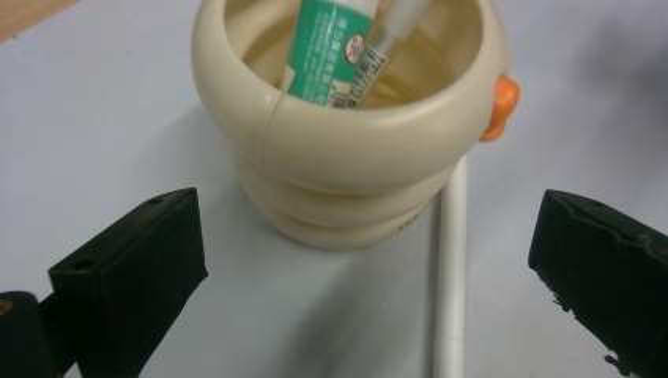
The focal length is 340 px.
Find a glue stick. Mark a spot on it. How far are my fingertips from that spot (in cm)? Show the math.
Where the fingertips would meet: at (364, 195), depth ≈ 11.2 cm
Glue stick: at (334, 21), depth ≈ 10.8 cm
Forward = object depth − fingertip depth = 10.8 − 11.2 = -0.4 cm
Right of the fingertips ≈ -1.0 cm
Down from the fingertips ≈ -5.5 cm
Straight-line distance = √(forward² + right² + down²) = √((-0.4)² + (-1.0)² + (-5.5)²) = 5.6 cm
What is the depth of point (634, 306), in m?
0.064
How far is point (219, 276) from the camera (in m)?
0.165
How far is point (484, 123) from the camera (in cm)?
9.9
